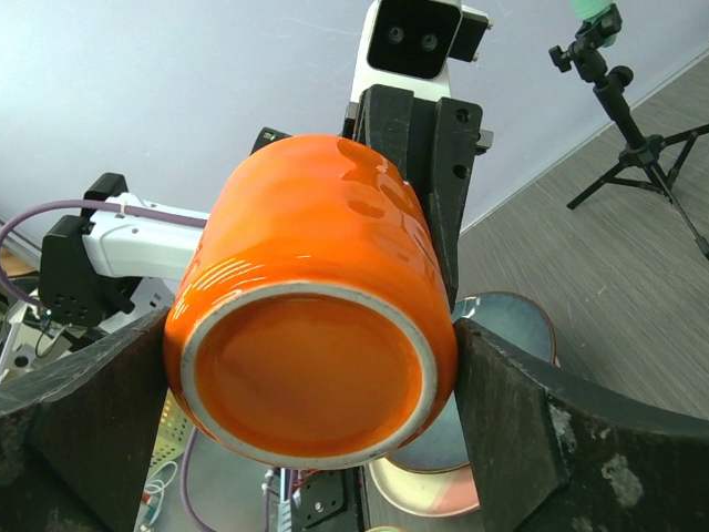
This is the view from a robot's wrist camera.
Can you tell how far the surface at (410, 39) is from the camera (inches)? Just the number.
9.9
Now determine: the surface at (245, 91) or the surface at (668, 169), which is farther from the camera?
surface at (245, 91)
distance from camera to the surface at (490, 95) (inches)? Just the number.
28.8
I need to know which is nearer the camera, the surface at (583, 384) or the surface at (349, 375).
surface at (583, 384)
